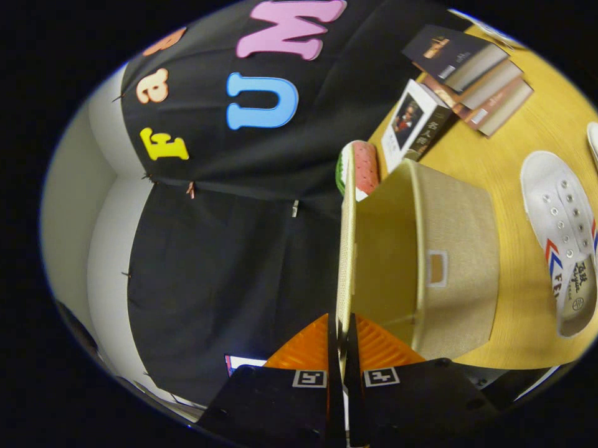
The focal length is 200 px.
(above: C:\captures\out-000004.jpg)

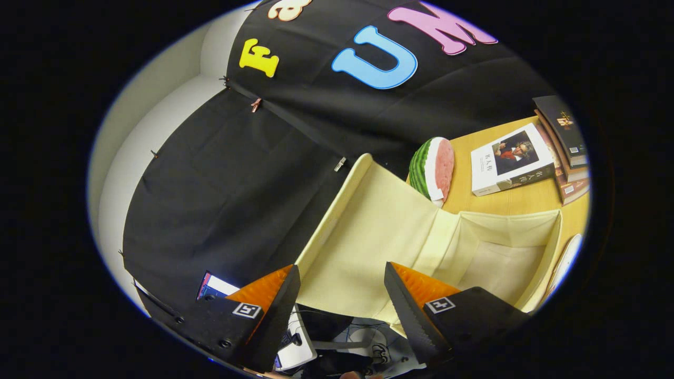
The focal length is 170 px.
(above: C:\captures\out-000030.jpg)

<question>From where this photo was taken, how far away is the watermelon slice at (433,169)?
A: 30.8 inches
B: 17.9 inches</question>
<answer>B</answer>
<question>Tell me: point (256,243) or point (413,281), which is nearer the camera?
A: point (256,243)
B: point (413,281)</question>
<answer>B</answer>
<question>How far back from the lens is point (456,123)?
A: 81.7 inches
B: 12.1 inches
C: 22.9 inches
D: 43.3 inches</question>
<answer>C</answer>
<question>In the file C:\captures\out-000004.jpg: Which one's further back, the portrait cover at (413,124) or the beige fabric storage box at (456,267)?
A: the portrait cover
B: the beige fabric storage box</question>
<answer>A</answer>
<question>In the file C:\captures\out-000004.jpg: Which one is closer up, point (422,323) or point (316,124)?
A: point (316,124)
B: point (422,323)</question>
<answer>B</answer>
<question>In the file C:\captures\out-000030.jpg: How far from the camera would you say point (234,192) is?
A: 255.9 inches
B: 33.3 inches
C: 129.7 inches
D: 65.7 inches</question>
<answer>B</answer>
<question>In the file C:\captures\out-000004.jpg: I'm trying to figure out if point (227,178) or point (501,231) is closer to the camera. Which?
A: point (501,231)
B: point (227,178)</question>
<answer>A</answer>
